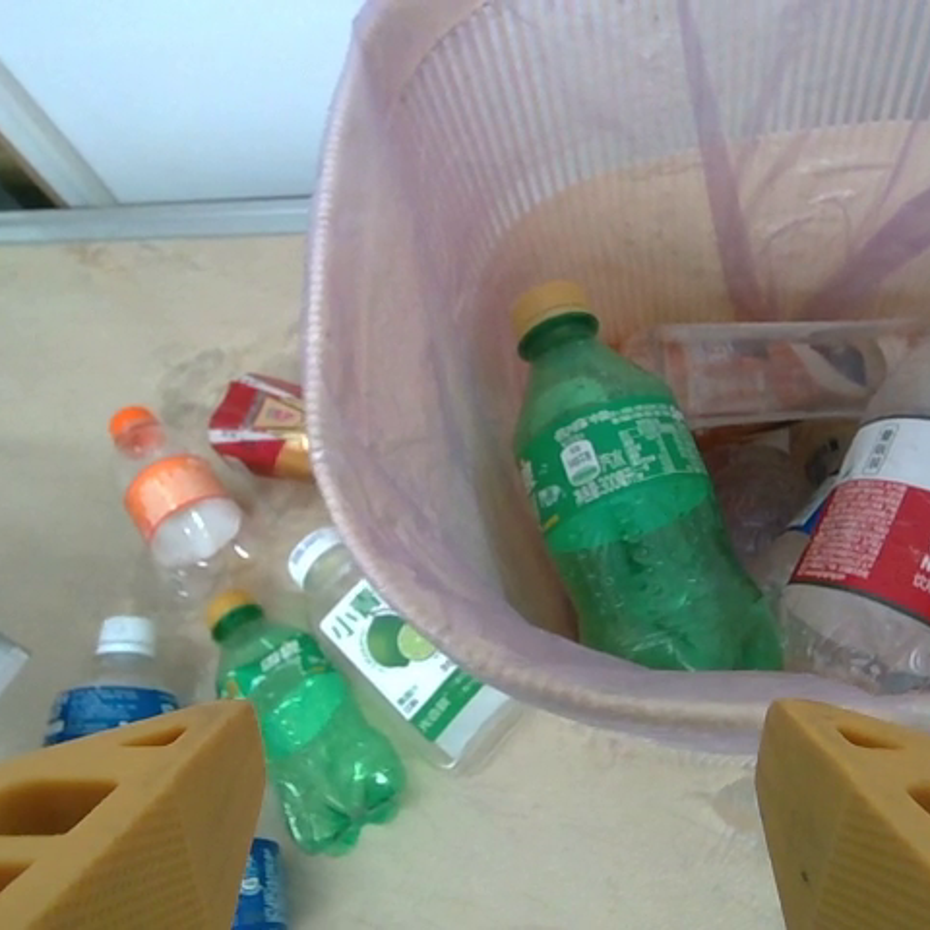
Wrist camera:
Prompt: Would the green Sprite bottle at (x=615, y=475) be on the left or right hand side of a person looking over the camera's shoulder?
A. right
B. left
Response: A

Prompt: If you push the bin at (x=700, y=159) toward the centre of the photo, on which side of it are you, right or left?
A. left
B. right
Response: B

